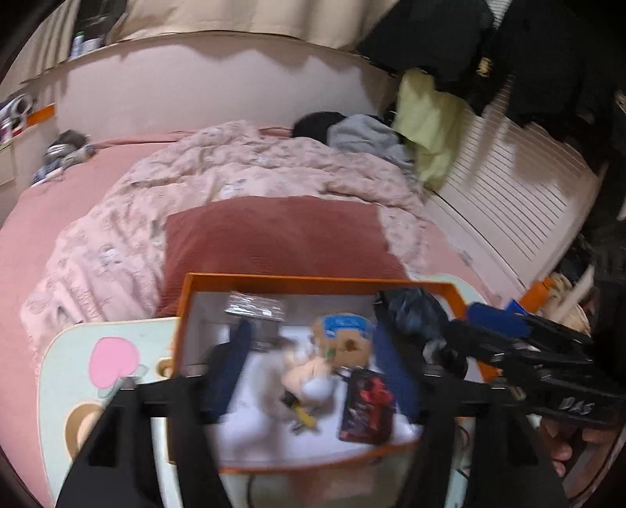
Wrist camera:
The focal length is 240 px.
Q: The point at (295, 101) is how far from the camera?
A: Maybe 101.3 centimeters.
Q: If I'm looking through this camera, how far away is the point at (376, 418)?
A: Estimated at 14.2 centimeters.
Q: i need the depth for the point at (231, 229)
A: Looks like 26.6 centimeters.
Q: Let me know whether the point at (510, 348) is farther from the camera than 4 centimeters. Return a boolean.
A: true
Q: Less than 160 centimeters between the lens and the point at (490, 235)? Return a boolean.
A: true
